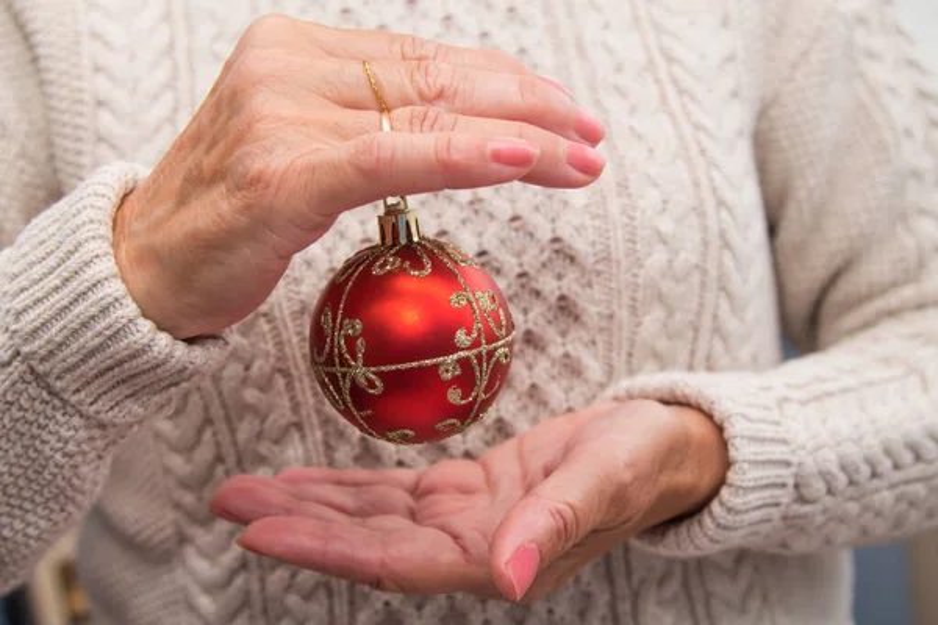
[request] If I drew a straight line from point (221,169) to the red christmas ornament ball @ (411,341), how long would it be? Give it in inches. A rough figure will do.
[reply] 3
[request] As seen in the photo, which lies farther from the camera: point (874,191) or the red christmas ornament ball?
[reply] point (874,191)
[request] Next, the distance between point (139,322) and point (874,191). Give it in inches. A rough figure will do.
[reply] 13
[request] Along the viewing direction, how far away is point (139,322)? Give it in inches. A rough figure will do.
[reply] 17
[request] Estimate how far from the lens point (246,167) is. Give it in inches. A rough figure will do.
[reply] 16
